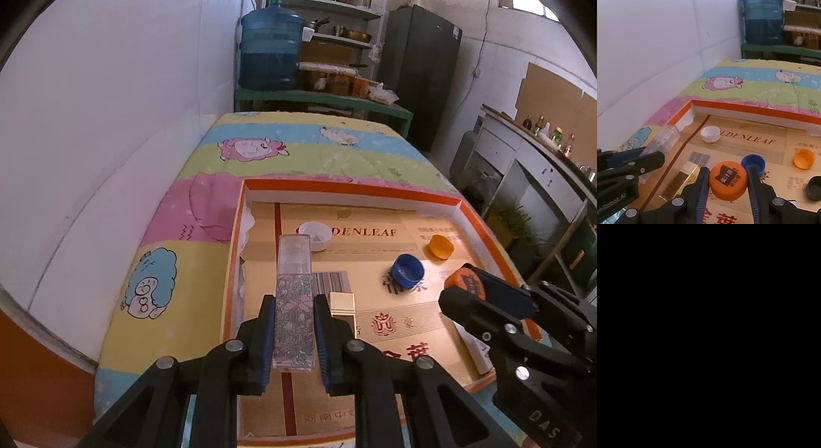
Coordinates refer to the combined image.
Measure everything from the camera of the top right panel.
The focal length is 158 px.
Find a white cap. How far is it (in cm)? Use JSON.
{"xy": [710, 133], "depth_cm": 24.8}
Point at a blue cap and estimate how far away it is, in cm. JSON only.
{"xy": [753, 162], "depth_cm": 19.7}
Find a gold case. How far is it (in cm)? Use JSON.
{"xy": [681, 178], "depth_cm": 17.7}
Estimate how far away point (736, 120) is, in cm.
28.7
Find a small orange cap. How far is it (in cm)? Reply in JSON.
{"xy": [803, 159], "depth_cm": 19.6}
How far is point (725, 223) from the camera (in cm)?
15.0
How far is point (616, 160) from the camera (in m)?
0.135
